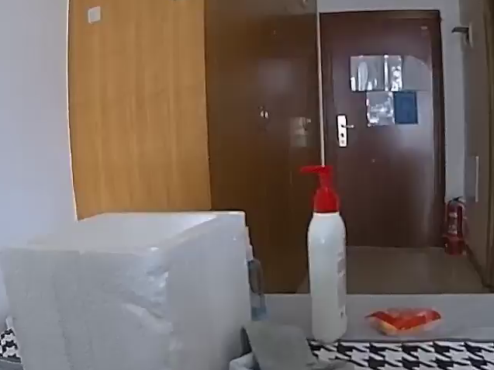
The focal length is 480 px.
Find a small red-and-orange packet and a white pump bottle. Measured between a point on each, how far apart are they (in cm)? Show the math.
Small red-and-orange packet: pixel (405, 320), depth ≈ 54.0 cm
White pump bottle: pixel (328, 268), depth ≈ 52.2 cm
Difference in the image plane ≈ 10.9 cm
Depth difference = 54.0 − 52.2 = 1.8 cm
Total distance = √(difference in the image plane² + depth difference²) = √(10.9² + 1.8²) = 11.0 cm
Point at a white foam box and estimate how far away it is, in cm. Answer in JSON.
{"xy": [130, 315], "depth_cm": 32.9}
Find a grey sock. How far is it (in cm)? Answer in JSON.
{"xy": [297, 357], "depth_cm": 45.2}
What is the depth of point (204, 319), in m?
0.386
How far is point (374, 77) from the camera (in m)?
3.785
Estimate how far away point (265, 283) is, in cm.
231.8
